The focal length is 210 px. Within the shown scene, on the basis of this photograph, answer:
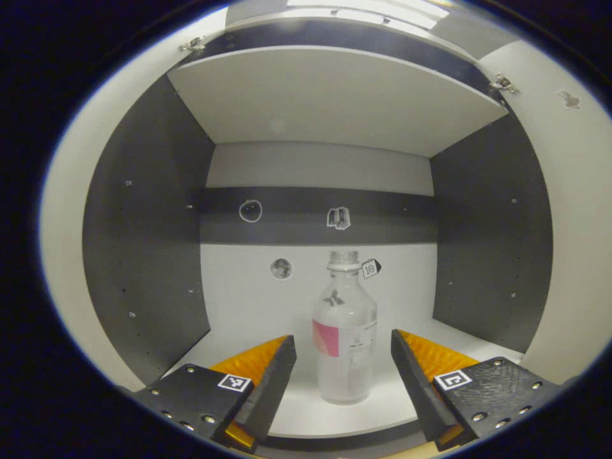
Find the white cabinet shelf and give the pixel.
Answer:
(336, 417)

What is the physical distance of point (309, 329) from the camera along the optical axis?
13.72 inches

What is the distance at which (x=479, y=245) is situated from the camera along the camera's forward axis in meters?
0.27

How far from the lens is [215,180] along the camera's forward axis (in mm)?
364

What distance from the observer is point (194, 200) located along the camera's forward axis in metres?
0.33

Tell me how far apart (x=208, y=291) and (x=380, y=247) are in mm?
350

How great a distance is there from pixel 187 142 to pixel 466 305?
60.4 cm

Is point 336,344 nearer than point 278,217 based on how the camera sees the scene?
Yes

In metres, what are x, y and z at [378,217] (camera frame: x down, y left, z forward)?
(-0.027, -0.142, 0.380)

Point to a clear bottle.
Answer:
(344, 331)

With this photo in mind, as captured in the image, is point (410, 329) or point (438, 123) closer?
point (438, 123)

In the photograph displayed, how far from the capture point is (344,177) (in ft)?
1.25

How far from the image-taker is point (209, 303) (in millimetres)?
345

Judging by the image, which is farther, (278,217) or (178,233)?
(278,217)

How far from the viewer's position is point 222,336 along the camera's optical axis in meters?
0.33

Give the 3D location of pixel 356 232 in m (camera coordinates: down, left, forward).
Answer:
(0.006, -0.094, 0.374)

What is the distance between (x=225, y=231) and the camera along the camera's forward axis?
1.169 ft

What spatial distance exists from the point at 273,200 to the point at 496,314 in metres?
0.47

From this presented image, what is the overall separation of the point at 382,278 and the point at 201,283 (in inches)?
14.05
